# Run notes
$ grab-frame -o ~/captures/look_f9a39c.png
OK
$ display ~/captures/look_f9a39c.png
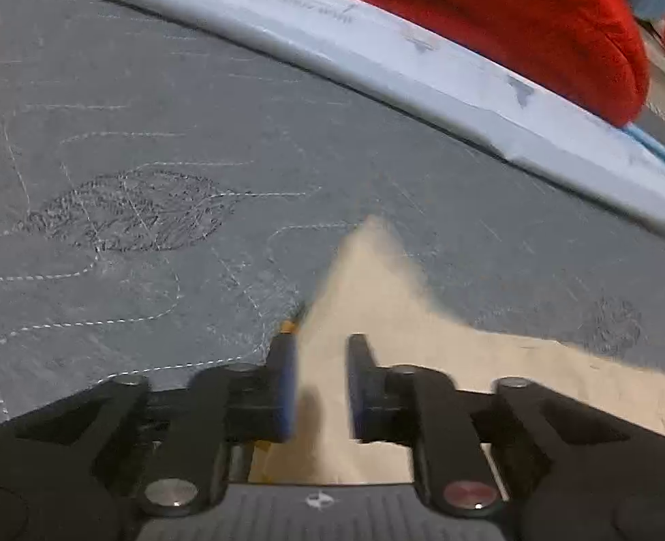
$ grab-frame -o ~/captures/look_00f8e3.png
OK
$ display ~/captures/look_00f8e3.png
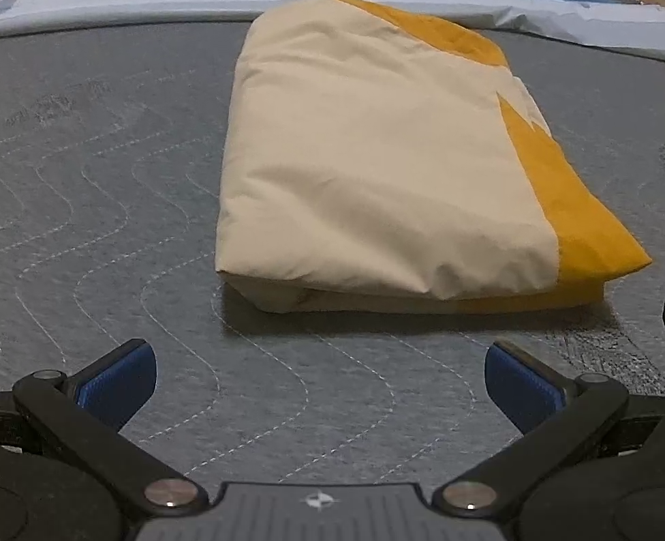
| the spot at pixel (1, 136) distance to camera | 48.5 centimeters. |
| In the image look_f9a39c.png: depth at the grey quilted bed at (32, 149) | 30.8 centimeters. |
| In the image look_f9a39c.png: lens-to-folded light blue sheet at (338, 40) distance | 54.1 centimeters. |
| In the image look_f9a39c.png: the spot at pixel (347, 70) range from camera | 51.9 centimeters. |
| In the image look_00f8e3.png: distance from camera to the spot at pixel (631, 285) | 39.8 centimeters. |
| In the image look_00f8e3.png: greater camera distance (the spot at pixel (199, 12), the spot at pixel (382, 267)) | The spot at pixel (199, 12). |
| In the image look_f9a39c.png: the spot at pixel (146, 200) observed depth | 32.5 centimeters. |
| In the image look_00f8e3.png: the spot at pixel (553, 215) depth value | 34.0 centimeters. |
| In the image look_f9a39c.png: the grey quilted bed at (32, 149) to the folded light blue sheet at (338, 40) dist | 36.9 centimeters. |
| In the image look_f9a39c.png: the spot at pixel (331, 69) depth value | 51.7 centimeters. |
